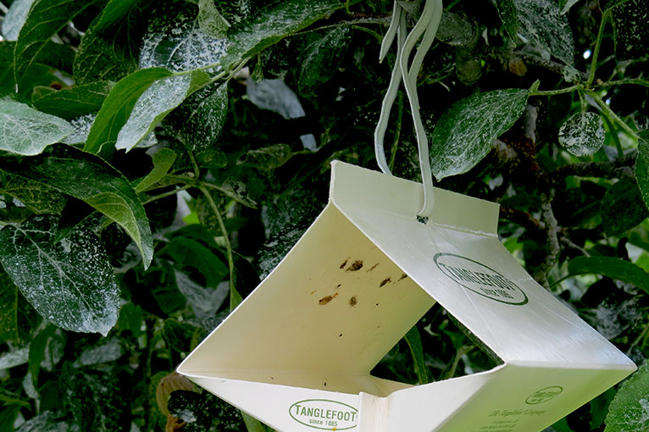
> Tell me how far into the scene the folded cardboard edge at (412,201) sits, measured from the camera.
19.0 in
